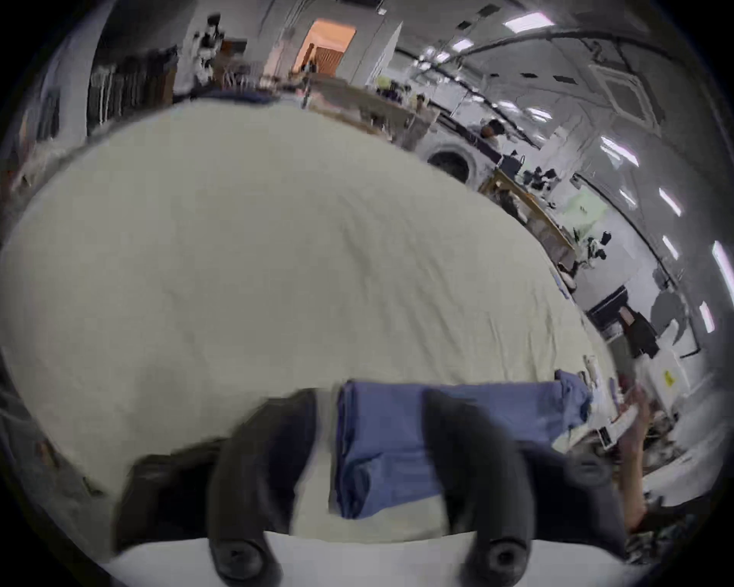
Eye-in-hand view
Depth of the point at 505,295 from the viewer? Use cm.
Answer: 42.7 cm.
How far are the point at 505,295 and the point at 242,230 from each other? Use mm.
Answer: 504 mm.
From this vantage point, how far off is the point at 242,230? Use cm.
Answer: 21.1 cm.
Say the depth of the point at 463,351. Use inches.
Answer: 10.7 in.
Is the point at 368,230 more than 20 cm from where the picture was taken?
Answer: Yes.
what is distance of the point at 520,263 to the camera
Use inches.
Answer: 24.3 in.
